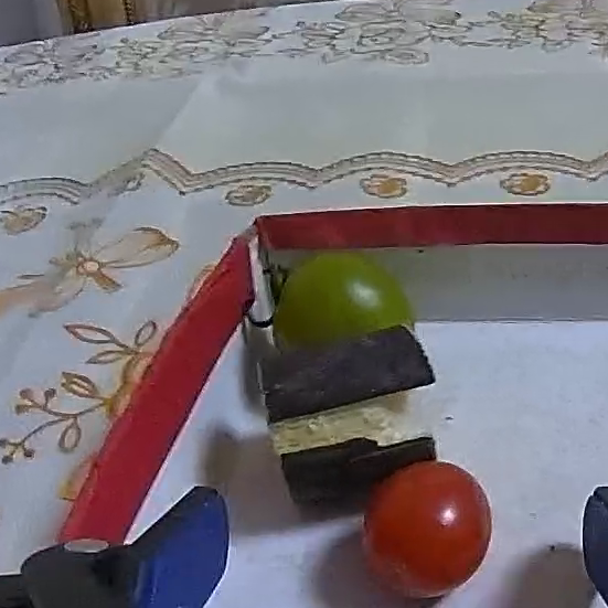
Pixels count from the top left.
Query: If an object sitting exactly at the photo's centre swapped places with the red tomato near <427, 529>, which way would that object move, left or right?
Result: right
Query: Is the red tomato near <427, 529> closest to the left or right edge of the photo?
Result: right
